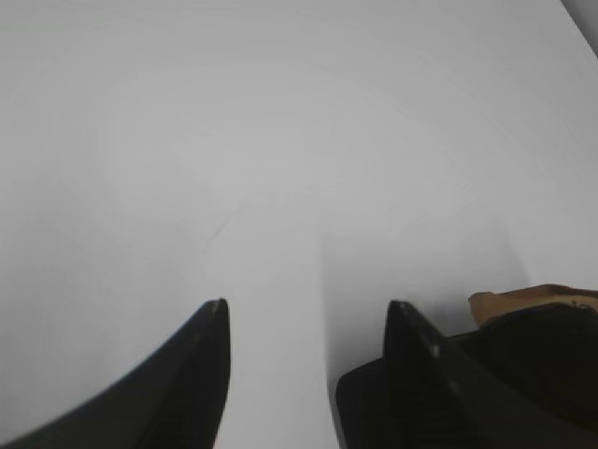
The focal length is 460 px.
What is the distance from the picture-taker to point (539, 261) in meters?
0.353
